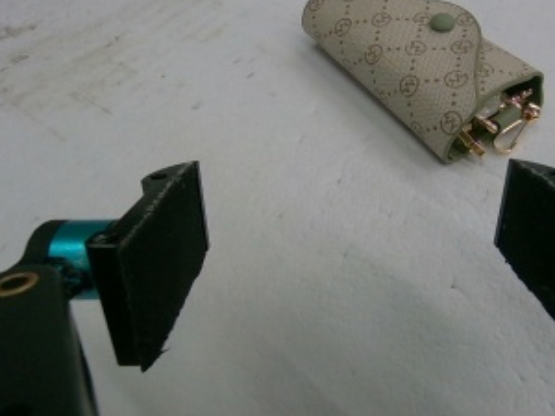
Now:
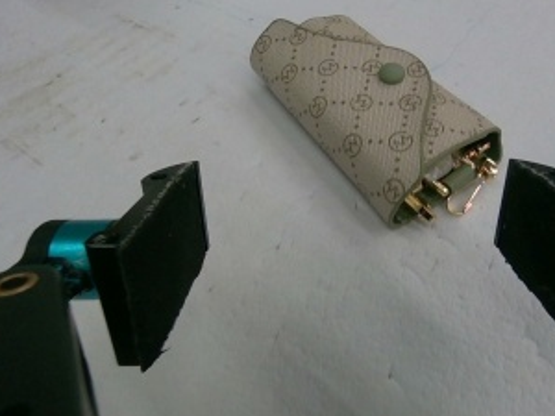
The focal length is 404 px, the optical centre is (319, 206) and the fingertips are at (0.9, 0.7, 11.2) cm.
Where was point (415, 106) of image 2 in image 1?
[466, 49]
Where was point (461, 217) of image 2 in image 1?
[508, 155]
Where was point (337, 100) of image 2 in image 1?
[392, 47]
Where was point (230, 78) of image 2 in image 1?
[279, 40]
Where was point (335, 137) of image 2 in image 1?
[391, 80]
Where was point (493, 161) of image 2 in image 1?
[535, 105]
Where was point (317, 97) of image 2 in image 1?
[372, 45]
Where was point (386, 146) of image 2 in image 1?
[442, 84]
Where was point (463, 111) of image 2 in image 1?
[509, 57]
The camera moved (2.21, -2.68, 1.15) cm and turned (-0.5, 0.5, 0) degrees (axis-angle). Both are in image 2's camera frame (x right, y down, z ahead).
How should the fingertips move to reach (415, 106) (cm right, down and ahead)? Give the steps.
Match in image 1: (466, 49)
Lens distortion: small
Corrected for the turn = (466, 49) rotated by (0.5, -0.5, 0) degrees = (463, 45)
Parallax in y = 45 - 106 = -61 px
Pixels from centre = 45 - 206 = -161 px
Depth = (focal length · move down - pixels from centre · move ahead) / parallax = (404 · (-2.68) - (-161) · 1.15) / (-61) = (-1082.72 - (-185.15)) / (-61) = -897.57 / (-61) = 14.7 cm
Right of the camera = (x - centre x) · depth / focal length = (415 - 319) · 14.7 / 404 = 3.5 cm
Down from the camera = (y - centre y) · depth / focal length = (106 - 206) · 14.7 / 404 = -3.6 cm
From the fingertips = (right, down, depth) - fingertips = (3.5, -3.6, 14.7) - (0.9, 0.7, 11.2) = (2.6, -4.3, 3.5) cm
Would closing now pinch that exact spot? no
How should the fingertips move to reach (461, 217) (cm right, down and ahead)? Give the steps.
Match in image 1: (508, 155)
Lens distortion: small
Corrected for the turn = (508, 155) rotated by (0.5, -0.5, 0) degrees = (504, 152)
Parallax in y = 152 - 217 = -65 px
Pixels from centre = 152 - 206 = -54 px
Depth = (focal length · move down - pixels from centre · move ahead) / parallax = (404 · (-2.68) - (-54) · 1.15) / (-65) = (-1082.72 - (-62.1)) / (-65) = -1020.62 / (-65) = 15.7 cm
Right of the camera = (x - centre x) · depth / focal length = (461 - 319) · 15.7 / 404 = 5.5 cm
Down from the camera = (y - centre y) · depth / focal length = (217 - 206) · 15.7 / 404 = 0.4 cm
From the fingertips = (right, down, depth) - fingertips = (5.5, 0.4, 15.7) - (0.9, 0.7, 11.2) = (4.6, -0.3, 4.5) cm
Would closing now pinch that exact spot? no
